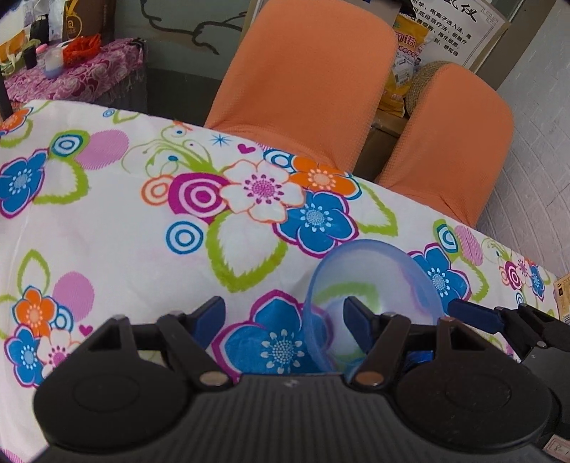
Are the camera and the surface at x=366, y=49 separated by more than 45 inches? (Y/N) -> N.
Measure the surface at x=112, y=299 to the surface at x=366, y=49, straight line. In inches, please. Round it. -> Approximately 25 inches.
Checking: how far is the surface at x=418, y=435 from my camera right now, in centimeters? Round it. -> Approximately 4 centimeters.
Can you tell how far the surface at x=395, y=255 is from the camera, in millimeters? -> Approximately 172 millimeters.
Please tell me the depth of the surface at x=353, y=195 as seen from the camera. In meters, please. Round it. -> Approximately 0.25 meters.
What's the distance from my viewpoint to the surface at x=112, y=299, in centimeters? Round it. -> Approximately 14 centimeters.
